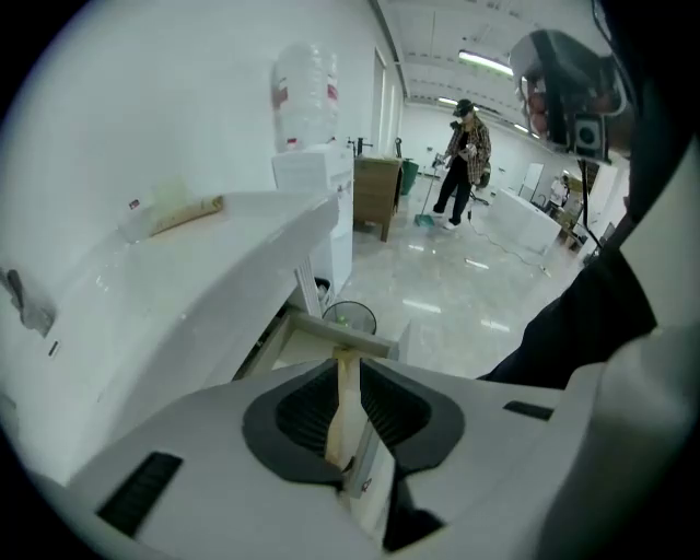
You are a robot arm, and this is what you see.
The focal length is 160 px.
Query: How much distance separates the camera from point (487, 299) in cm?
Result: 110.4 cm
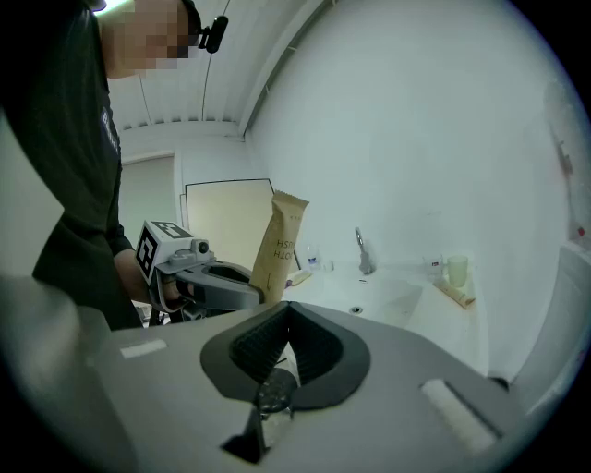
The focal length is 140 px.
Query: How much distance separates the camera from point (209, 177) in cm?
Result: 141.0 cm
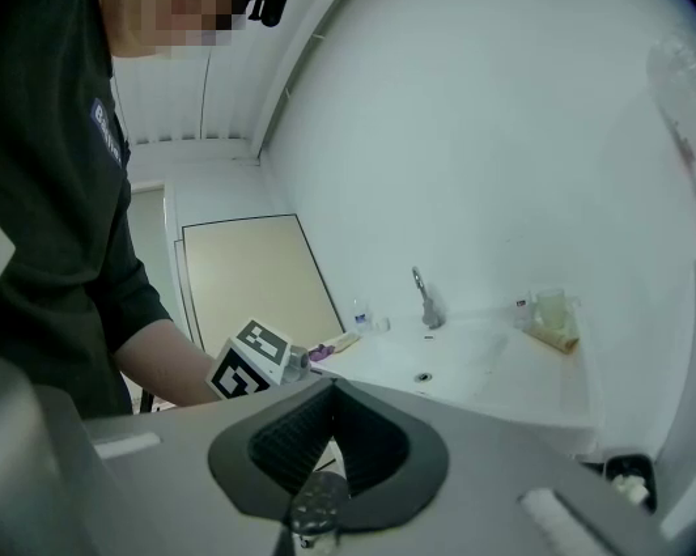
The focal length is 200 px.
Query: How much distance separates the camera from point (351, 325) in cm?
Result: 128.7 cm
